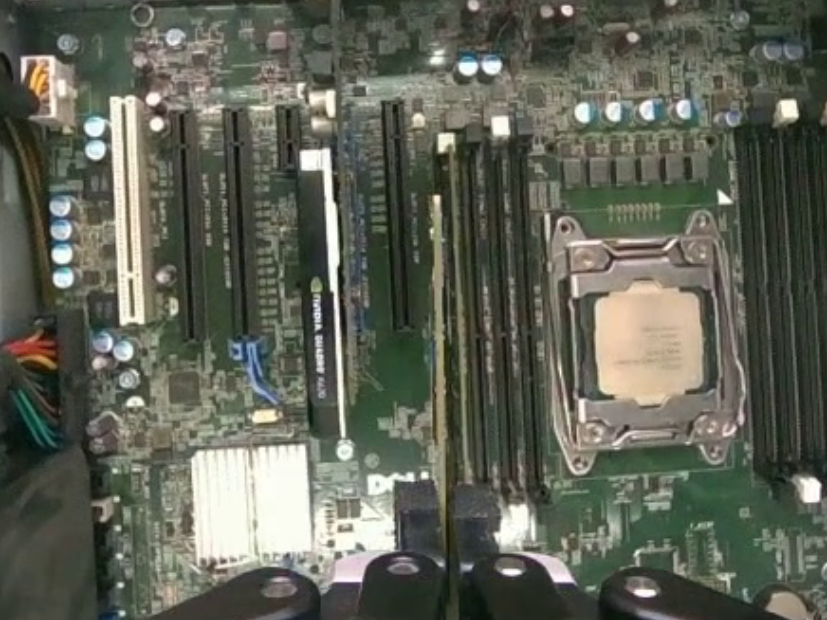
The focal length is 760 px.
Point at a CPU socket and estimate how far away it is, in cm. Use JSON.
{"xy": [643, 332], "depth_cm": 29.6}
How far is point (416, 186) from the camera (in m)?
0.300
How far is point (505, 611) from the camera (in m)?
0.103
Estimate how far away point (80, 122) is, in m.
0.292
